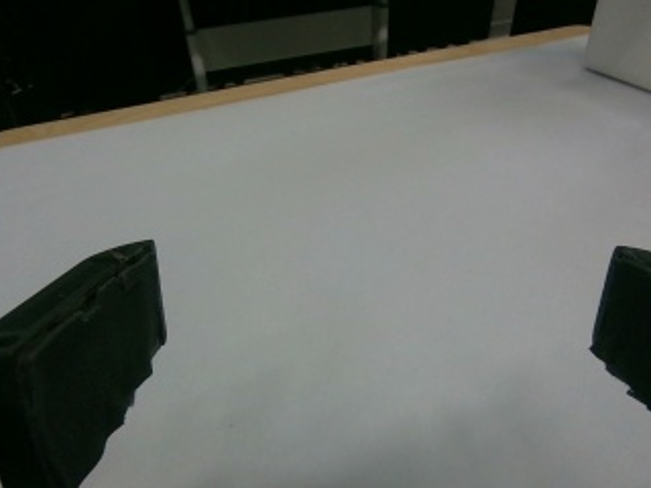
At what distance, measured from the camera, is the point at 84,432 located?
0.07 m

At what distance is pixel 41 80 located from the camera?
67.08 inches

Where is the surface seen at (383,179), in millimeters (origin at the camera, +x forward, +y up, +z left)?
(298, 43, -39)

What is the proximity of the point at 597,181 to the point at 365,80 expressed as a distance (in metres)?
0.25

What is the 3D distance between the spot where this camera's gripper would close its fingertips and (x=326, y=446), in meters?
0.08

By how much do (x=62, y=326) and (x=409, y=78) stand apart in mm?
444

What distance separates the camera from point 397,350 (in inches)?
7.47

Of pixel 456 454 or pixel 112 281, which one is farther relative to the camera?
pixel 456 454

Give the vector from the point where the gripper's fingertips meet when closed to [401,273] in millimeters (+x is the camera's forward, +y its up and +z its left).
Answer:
(114, -8, -27)

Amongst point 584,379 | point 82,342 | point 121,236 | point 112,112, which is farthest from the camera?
point 112,112

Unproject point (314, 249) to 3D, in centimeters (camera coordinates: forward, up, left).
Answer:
(24.6, -0.3, 0.6)

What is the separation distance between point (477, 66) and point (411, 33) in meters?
2.08

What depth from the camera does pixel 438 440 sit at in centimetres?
15.8

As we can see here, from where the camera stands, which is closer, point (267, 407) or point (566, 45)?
point (267, 407)

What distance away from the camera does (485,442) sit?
15.7cm

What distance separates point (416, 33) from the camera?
91.30 inches

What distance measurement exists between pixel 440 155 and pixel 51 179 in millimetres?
279

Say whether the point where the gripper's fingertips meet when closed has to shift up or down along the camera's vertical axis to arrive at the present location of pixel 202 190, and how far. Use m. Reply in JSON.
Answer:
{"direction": "up", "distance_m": 0.044}

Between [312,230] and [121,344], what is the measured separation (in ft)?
0.62

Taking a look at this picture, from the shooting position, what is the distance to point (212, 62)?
1640 millimetres

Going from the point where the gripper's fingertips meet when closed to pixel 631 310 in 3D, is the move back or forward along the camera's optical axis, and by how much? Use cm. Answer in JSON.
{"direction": "back", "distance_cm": 3.5}

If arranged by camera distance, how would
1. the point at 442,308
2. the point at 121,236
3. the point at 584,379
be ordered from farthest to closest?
the point at 121,236 → the point at 442,308 → the point at 584,379

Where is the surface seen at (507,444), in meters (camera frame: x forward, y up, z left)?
(0.156, -0.072, -0.065)

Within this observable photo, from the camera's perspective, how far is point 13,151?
356 mm

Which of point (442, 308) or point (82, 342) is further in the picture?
point (442, 308)

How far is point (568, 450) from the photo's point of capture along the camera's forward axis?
15.3 cm

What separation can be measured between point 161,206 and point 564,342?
0.24 meters
